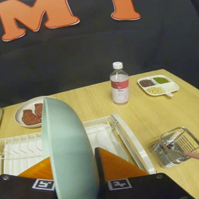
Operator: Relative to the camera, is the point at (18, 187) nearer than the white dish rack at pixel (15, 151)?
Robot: Yes.
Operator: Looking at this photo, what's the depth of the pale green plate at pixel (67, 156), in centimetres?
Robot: 8.1 centimetres.
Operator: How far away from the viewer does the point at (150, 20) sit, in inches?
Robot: 21.3 inches.
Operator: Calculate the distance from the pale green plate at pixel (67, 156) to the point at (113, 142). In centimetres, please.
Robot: 31.0 centimetres.
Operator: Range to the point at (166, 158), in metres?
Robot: 0.265 metres.
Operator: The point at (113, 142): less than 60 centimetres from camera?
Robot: Yes.
